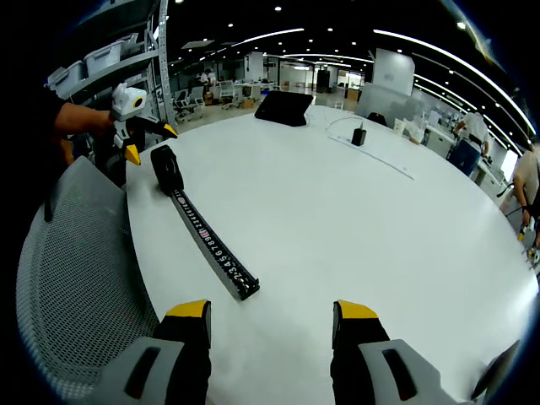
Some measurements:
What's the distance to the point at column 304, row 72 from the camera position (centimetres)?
430 cm
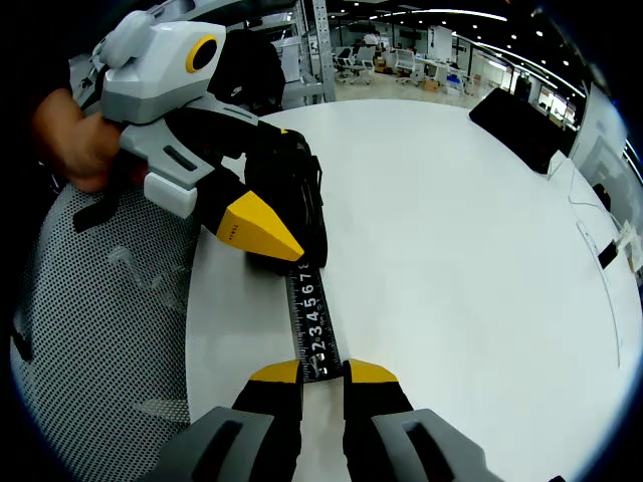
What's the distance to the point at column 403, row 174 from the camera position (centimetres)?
22 cm
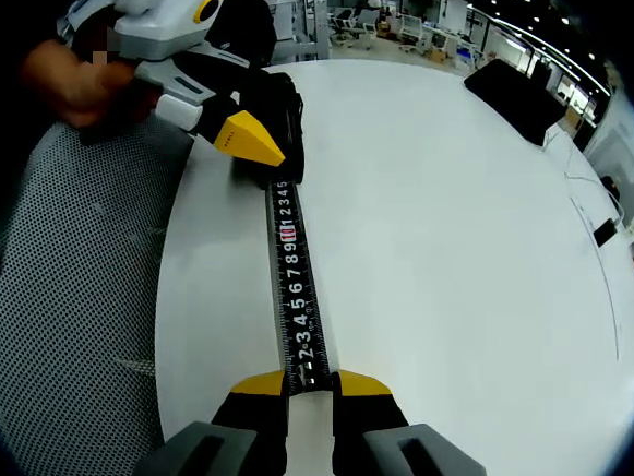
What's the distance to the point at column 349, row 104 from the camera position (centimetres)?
27 cm
